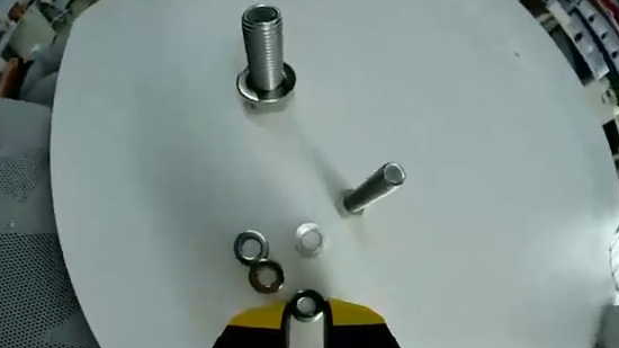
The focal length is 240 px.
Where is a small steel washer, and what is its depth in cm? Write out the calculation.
Position in the image: (250, 235)
Edges: (234, 254), (266, 239)
Size in the image = sqrt((266 - 234)**2 + (254 - 239)**2) = 35 px
Physical size ~ 2.0 cm
Distance from the camera = focal length * physical size / size in the image = 240 * 2.0 / 35 = 13.7 cm
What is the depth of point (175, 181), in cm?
13.5
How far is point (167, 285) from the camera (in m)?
0.121
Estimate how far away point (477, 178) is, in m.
0.144
